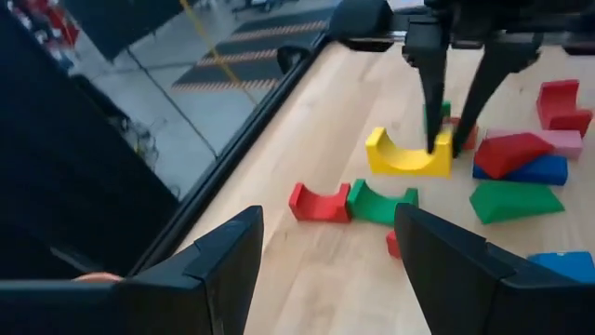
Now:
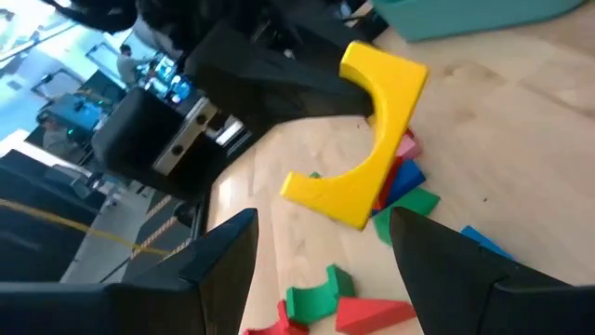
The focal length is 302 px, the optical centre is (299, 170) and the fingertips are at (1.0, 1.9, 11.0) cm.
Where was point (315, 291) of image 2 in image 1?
[380, 199]
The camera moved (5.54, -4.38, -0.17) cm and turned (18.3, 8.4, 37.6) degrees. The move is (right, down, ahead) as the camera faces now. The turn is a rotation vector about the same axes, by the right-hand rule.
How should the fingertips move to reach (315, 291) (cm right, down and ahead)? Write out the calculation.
Match in image 1: (380, 199)
Lens distortion: small
With the camera's turn undone = (380, 199) rotated by (-18.3, -8.4, -37.6) degrees = (372, 248)
Parallax in x = 372 - 315 = 57 px
Pixels from centre = 372 - 299 = 73 px
Depth = (focal length * move right - pixels from centre * move ahead) / parallax = (302 * 5.54 - 73 * (-0.17)) / 57 = (1673.08 - (-12.41)) / 57 = 1685.49 / 57 = 29.6 cm
Right of the camera = (x - centre x) * depth / focal length = (315 - 299) * 29.6 / 302 = 1.6 cm
Down from the camera = (y - centre y) * depth / focal length = (291 - 170) * 29.6 / 302 = 11.9 cm
From the fingertips = (right, down, depth) - fingertips = (1.6, 11.9, 29.6) - (1.0, 1.9, 11.0) = (0.6, 10.0, 18.6) cm
Between the fingers? no
